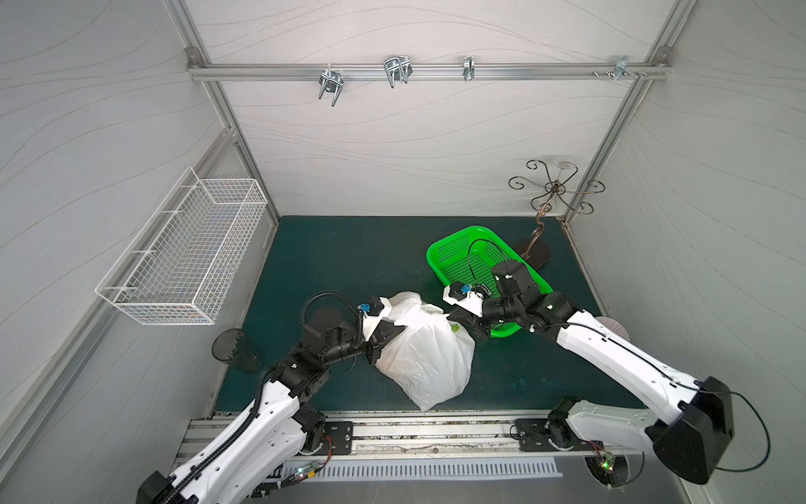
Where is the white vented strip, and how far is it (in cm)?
(553, 468), 71.5 cm
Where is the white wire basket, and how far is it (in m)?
(179, 268), 0.692 m
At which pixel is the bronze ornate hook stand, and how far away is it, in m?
(534, 251), 1.072 m
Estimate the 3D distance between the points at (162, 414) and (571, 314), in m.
0.888
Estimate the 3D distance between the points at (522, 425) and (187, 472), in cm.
69.3
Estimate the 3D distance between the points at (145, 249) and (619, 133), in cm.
128.9
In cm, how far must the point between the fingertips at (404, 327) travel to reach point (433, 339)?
7.1
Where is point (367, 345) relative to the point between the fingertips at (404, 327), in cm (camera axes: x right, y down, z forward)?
-7.8, 2.1, -6.7
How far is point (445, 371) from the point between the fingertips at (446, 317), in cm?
12.6
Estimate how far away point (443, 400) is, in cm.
76.5
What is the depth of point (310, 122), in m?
0.950
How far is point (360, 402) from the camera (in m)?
0.803
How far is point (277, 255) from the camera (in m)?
1.135
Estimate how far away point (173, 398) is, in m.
0.720
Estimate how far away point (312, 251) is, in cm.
112.8
